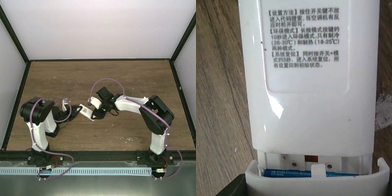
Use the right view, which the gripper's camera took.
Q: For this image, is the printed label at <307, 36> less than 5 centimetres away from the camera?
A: No.
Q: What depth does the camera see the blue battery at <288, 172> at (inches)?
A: 3.7 inches.
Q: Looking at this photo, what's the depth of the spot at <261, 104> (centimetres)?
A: 9.3 centimetres.
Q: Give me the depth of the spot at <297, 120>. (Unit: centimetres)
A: 8.9 centimetres.
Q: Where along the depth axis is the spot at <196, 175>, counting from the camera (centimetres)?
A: 14.4 centimetres.
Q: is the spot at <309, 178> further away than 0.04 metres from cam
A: Yes.
